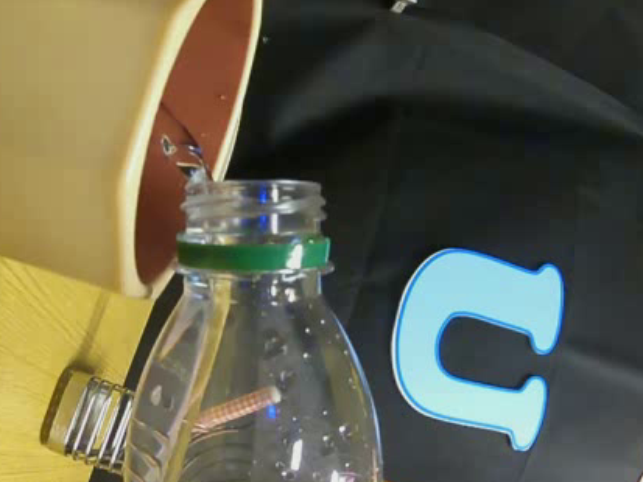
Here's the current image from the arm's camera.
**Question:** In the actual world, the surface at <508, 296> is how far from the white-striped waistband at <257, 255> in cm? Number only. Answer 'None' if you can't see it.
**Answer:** None

**Question:** Point to a bottle, then give the depth in cm. Answer 'None' if you can't see it.
**Answer:** <254, 443>, 9.0 cm

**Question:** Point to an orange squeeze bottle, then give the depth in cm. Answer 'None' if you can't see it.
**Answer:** None

